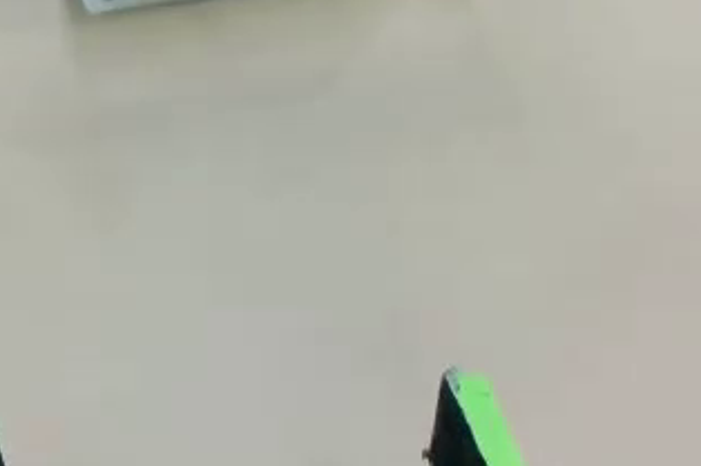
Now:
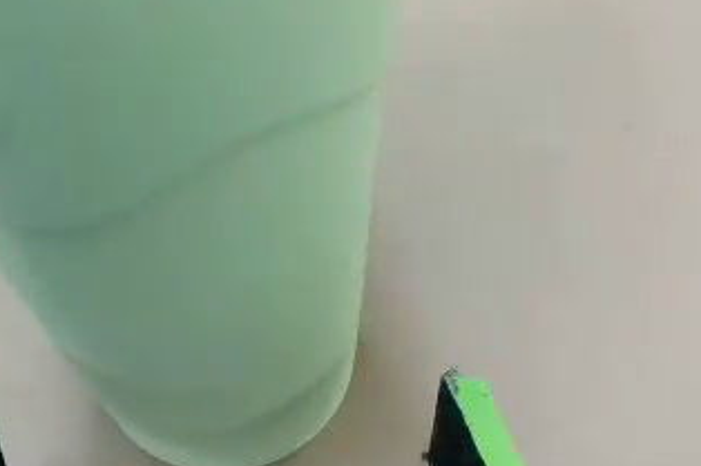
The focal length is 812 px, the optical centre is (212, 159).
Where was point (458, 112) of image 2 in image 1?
[416, 147]
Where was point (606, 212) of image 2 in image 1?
[507, 228]
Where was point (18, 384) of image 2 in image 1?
[150, 347]
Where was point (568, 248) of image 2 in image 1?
[482, 253]
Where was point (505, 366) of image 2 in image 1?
[444, 330]
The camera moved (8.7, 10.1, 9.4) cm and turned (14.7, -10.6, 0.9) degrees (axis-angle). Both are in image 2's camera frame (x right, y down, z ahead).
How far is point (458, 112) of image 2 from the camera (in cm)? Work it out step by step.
In image 1: (416, 147)
Lens distortion: too large to triangulate
Depth by eye: about 25.1 cm
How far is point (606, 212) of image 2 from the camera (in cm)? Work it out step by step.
In image 1: (507, 228)
Lens distortion: too large to triangulate
Depth by eye: about 21.5 cm
